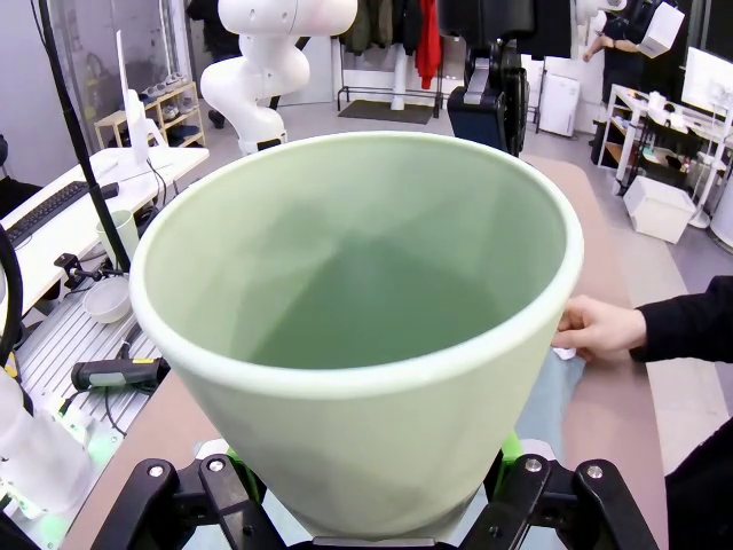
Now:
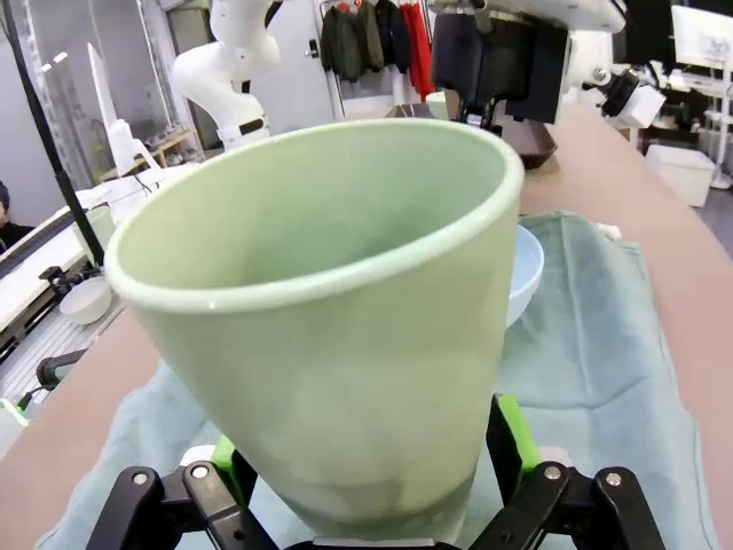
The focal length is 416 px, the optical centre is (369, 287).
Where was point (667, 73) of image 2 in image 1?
[668, 109]
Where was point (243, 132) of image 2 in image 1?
[262, 148]
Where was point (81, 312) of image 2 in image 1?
[104, 315]
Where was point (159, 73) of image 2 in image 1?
[166, 22]
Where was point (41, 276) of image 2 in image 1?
[56, 263]
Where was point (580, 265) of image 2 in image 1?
[534, 393]
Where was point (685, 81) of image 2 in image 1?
[685, 120]
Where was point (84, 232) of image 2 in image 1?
[112, 242]
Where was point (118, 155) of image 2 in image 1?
[134, 143]
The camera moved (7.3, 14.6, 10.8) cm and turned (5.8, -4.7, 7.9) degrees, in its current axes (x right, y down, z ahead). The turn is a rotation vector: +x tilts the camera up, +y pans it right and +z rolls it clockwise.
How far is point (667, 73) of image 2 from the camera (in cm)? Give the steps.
Same point in image 1: (668, 109)
Lens distortion: too large to triangulate
Estimated depth ≈ 214.8 cm
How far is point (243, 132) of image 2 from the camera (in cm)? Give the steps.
Same point in image 1: (262, 148)
Lens distortion: too large to triangulate
Estimated depth ≈ 83.9 cm
